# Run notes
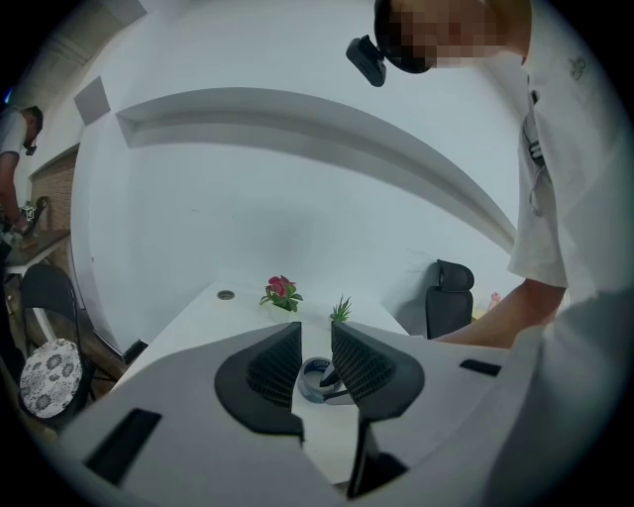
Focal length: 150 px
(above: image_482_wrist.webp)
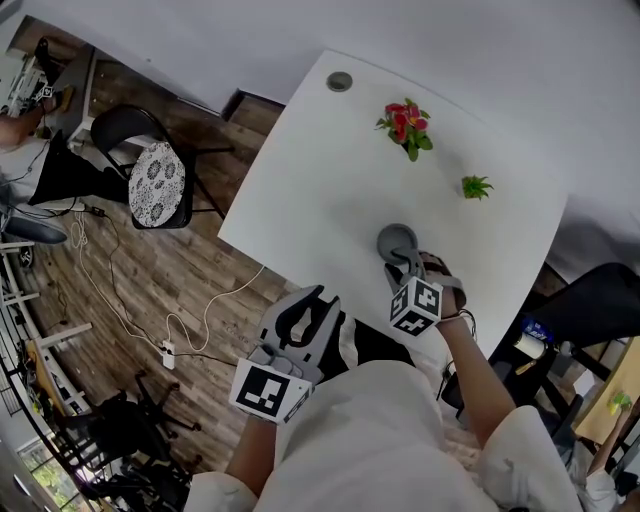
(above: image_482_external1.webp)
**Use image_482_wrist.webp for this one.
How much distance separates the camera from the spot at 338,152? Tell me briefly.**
Its depth is about 49.8 cm.

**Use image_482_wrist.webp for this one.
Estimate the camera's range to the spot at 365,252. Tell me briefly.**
62.3 cm or so.

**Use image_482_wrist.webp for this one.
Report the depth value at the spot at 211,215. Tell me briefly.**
50.6 cm from the camera.

